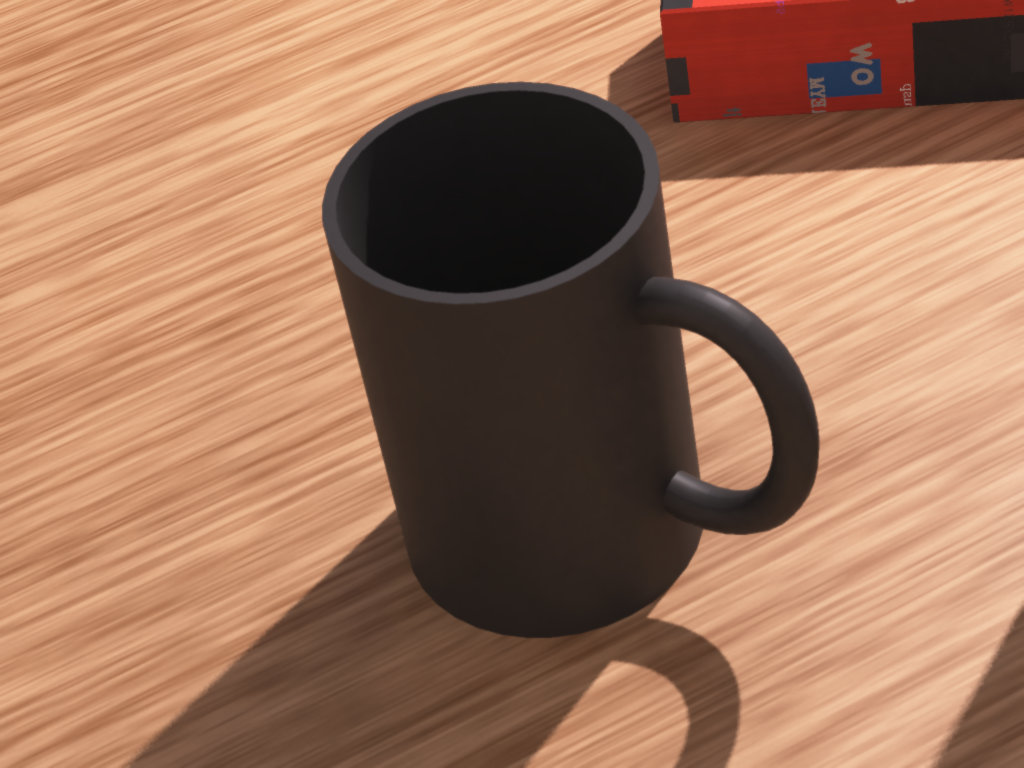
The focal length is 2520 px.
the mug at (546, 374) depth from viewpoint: 20 inches.
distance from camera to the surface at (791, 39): 26 inches.
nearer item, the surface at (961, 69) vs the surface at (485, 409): The surface at (485, 409).
